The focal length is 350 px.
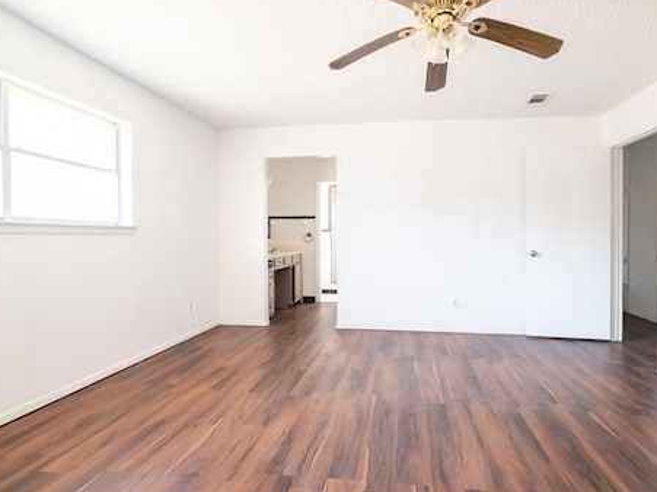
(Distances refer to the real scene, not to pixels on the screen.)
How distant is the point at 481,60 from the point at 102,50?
9.28 feet

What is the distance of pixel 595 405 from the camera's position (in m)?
2.32

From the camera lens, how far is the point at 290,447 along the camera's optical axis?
198 cm

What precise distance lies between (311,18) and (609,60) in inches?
91.4

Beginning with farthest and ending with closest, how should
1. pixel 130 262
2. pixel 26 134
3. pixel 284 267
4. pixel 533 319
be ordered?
pixel 284 267
pixel 533 319
pixel 130 262
pixel 26 134

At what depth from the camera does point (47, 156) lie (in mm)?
2622

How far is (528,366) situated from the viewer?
3.07 m

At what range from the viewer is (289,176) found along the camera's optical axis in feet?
21.3

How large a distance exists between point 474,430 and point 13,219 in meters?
3.13

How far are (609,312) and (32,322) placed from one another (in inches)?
203

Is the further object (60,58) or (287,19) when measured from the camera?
(60,58)

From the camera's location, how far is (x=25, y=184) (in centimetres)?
248

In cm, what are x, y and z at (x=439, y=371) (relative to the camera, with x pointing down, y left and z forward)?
(107, -96, 300)

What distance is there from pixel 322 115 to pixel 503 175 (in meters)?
2.24

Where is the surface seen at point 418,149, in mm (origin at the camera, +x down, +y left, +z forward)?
(-1197, -1125, 4233)

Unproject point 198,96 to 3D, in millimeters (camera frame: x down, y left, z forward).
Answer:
(-1488, 1264, 3548)

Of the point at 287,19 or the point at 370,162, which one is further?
the point at 370,162

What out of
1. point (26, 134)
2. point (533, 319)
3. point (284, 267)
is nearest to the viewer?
point (26, 134)

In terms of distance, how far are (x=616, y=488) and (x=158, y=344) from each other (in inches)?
143

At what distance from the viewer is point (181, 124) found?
12.9ft

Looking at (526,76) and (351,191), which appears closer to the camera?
(526,76)

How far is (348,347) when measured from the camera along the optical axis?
3740 millimetres

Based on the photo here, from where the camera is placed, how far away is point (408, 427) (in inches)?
84.4
